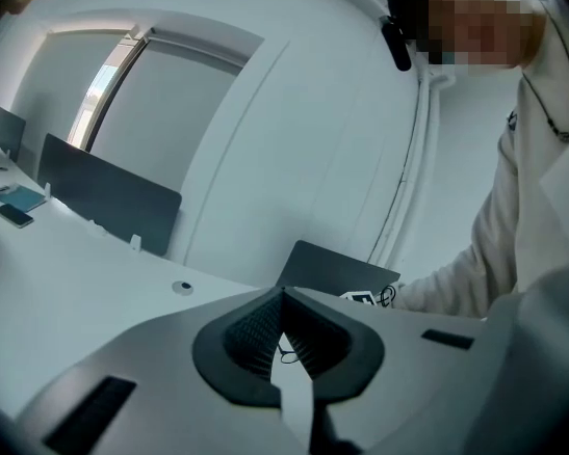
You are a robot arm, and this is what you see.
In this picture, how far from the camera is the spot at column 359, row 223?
32.7 in or so.

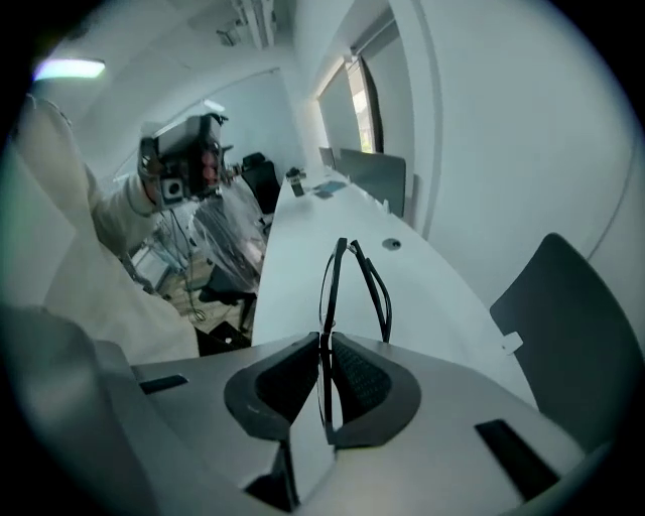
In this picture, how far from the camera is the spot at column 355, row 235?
22.5 in or so.

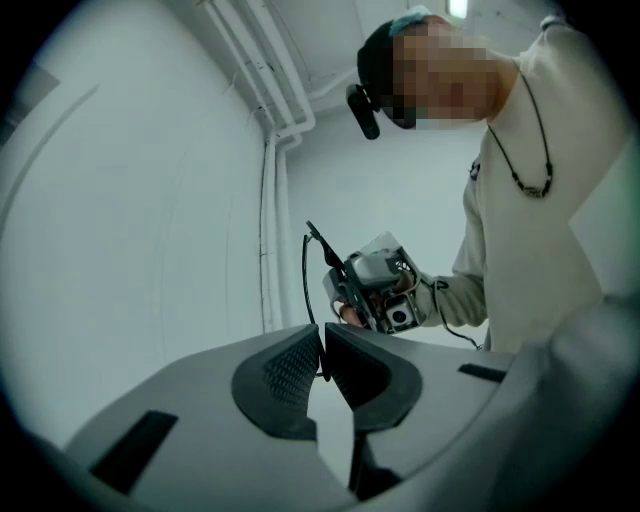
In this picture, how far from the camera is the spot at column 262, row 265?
32.2 in or so.

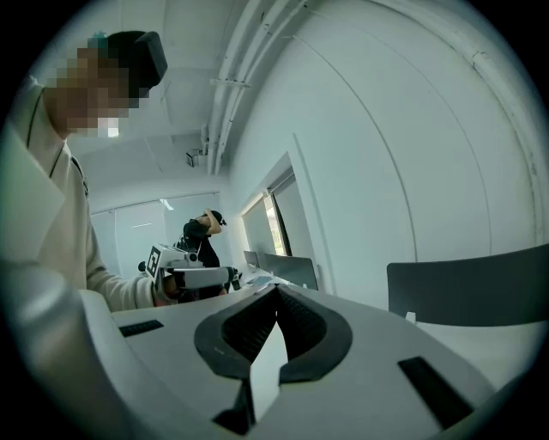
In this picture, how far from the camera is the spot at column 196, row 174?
92.0 in or so.

